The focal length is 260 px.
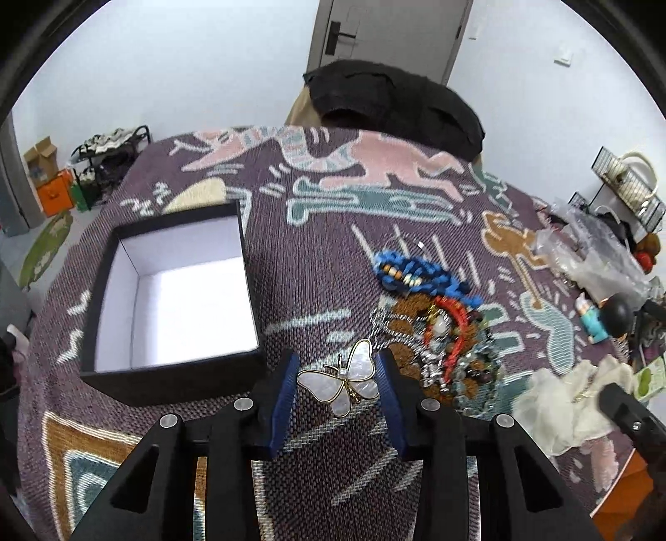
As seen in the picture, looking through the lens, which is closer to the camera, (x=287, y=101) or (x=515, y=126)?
(x=515, y=126)

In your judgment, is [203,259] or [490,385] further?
[203,259]

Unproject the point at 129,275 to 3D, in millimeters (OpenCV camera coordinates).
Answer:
(-165, -11, 156)

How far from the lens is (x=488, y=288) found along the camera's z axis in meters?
0.243

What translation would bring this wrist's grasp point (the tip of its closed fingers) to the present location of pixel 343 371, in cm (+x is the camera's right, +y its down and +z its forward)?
(0.6, 2.0, 3.5)

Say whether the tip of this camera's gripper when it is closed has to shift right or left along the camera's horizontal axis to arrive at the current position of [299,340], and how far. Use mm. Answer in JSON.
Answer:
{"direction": "left", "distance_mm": 24}

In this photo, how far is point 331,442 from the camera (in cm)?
13.6

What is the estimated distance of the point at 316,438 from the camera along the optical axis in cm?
13.6

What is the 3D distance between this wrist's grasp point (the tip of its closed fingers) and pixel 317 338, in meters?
0.049

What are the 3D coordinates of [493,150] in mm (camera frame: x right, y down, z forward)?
(784, -688, 949)

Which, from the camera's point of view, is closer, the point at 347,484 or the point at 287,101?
the point at 347,484

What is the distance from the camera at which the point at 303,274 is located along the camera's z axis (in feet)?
0.693

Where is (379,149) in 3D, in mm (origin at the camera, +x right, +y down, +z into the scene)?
(70, -222, 360)

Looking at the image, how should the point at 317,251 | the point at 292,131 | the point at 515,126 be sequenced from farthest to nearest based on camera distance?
the point at 515,126 → the point at 292,131 → the point at 317,251

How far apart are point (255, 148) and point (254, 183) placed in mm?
101

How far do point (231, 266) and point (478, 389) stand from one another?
21.8 cm

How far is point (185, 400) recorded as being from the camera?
0.422 feet

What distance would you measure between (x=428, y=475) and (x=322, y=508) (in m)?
0.104

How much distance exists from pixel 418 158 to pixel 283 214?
26.8 cm

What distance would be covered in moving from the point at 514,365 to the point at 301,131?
0.416m

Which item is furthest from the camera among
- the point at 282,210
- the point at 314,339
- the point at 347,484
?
the point at 282,210

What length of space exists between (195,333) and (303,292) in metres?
0.088

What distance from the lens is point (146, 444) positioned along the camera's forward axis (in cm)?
4.9

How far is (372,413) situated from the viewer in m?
0.151

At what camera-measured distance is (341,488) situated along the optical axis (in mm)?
118

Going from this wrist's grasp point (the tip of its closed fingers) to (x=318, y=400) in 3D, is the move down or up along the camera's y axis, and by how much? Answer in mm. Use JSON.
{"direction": "down", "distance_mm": 35}

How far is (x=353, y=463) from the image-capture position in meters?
0.129
